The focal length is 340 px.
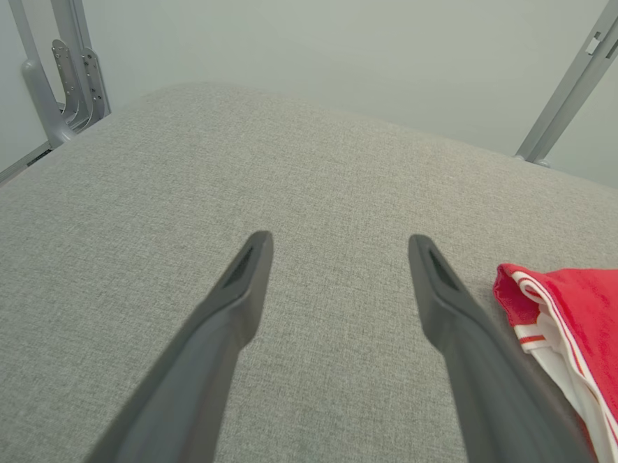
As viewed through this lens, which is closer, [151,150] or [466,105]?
[151,150]

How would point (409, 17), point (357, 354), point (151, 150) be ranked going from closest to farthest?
point (357, 354), point (151, 150), point (409, 17)

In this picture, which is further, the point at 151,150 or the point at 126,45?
the point at 126,45

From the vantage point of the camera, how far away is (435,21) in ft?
1.870

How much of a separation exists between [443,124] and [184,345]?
0.740 meters

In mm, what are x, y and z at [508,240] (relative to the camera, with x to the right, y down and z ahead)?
(175, 8, 290)

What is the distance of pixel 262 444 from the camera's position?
170 mm

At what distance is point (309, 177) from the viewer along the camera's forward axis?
0.314 metres

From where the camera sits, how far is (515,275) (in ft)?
0.753

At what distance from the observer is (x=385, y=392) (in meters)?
0.192

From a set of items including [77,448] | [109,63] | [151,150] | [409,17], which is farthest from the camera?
[109,63]

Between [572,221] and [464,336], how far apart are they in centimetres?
34.3

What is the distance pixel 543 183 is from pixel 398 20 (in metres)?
0.389

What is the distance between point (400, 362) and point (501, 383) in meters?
0.149

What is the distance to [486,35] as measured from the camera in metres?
0.574

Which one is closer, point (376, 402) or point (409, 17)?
point (376, 402)

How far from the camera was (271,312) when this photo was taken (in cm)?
21.5

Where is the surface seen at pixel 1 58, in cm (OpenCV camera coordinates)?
(-50.1, -28.1, 55.3)

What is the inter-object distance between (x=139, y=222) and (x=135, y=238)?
17 mm

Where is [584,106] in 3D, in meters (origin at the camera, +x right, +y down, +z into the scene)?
(0.546, -0.249, 0.629)

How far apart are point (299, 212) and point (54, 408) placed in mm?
190

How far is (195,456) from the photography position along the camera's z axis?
0.063 meters

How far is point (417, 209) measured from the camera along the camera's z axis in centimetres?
30.2
